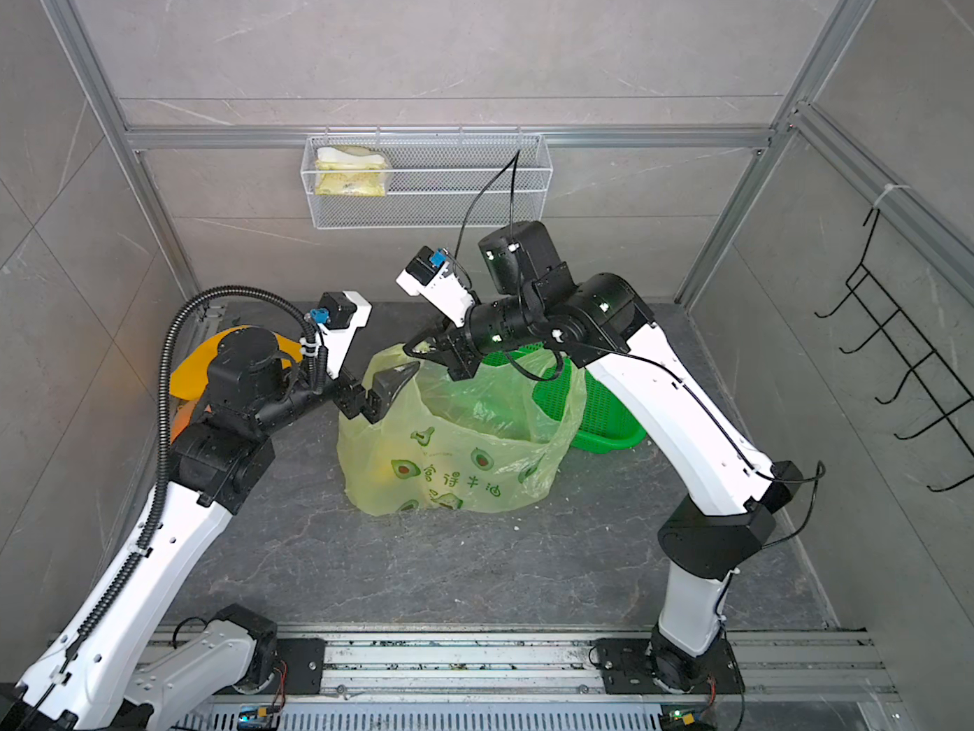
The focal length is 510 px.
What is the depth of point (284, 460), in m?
0.975
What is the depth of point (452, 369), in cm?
58.2
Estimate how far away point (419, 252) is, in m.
0.557
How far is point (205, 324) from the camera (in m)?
1.221
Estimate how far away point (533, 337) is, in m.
0.541
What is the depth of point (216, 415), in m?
0.506
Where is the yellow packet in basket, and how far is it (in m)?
(338, 176), 0.882 m
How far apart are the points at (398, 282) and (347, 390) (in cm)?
13.5
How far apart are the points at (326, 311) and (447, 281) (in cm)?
14.2
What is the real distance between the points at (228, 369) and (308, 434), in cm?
56.6
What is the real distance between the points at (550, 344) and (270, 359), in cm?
26.7
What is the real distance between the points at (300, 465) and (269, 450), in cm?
48.0
